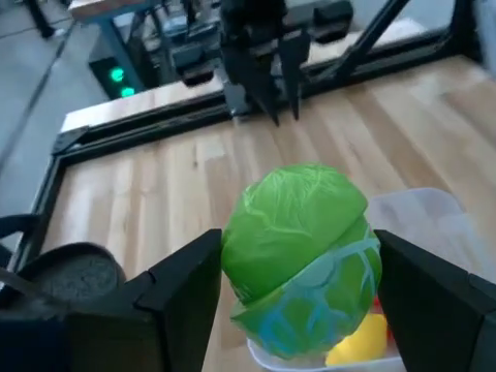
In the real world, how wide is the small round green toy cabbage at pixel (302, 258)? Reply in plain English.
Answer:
To fit around the small round green toy cabbage at pixel (302, 258), the fingers should spread 43 mm.
